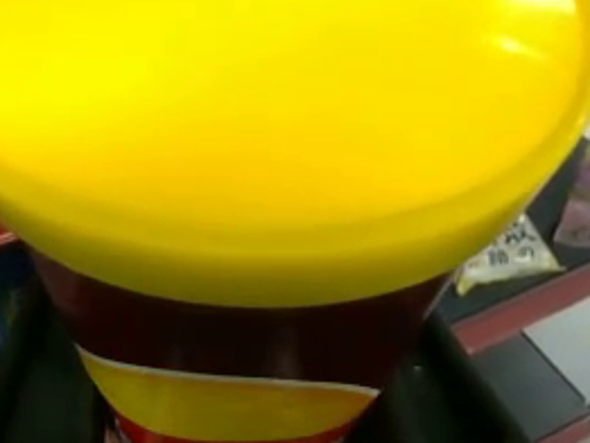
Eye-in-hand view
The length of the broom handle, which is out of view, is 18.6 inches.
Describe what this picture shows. A container with a glossy yellow lid and a dark red body fills most of the view, with small packets on a dark surface to the right and some tiled floor at the lower right.
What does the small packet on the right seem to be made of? It seems to be made of thin, flexible plastic.
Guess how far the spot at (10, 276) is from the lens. 762 millimetres
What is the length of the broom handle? 18.6 inches
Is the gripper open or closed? The gripper's fingers can't be made out clearly, so it isn't possible to say whether it is open or closed.
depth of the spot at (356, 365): 69 millimetres
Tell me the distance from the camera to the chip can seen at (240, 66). 55 millimetres
